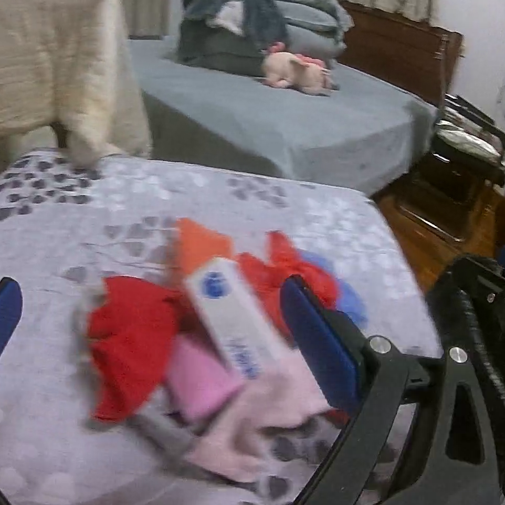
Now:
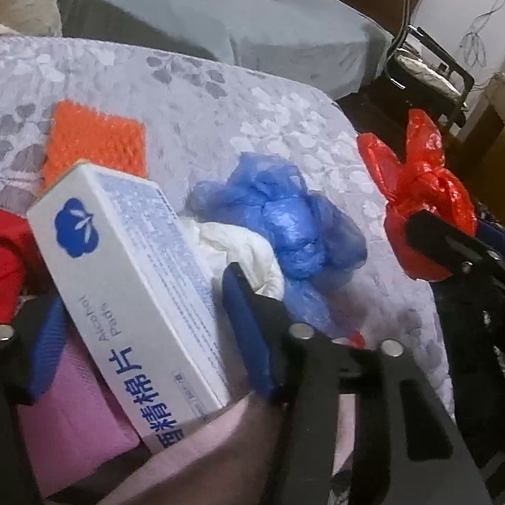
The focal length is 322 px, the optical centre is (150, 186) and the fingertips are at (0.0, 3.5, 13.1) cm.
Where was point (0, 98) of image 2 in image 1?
[128, 210]
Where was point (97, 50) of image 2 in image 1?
[192, 174]
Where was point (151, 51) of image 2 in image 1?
[229, 172]
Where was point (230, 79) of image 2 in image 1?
[289, 192]
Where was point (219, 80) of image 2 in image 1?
[281, 194]
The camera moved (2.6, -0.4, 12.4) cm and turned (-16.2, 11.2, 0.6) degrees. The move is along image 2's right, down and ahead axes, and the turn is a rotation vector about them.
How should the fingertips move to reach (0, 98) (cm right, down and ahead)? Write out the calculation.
Same point in image 1: (128, 210)
Lens distortion: too large to triangulate
Estimated depth ≈ 24.2 cm
Right of the camera ≈ -12.6 cm
Down from the camera ≈ -7.4 cm
From the fingertips = (right, down, depth) - fingertips = (-12.6, -7.4, 24.2) - (0.0, 3.5, 13.1) = (-12.6, -10.9, 11.1) cm
Is that point where the fingertips would close? no
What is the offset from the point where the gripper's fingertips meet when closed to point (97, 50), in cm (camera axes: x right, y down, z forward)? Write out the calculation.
Same point in image 1: (192, 174)
Lens distortion: too large to triangulate
Estimated depth ≈ 31.0 cm
Right of the camera ≈ -5.4 cm
Down from the camera ≈ -14.1 cm
From the fingertips = (right, down, depth) - fingertips = (-5.4, -14.1, 31.0) - (0.0, 3.5, 13.1) = (-5.4, -17.6, 17.9) cm
Is that point where the fingertips would close? no
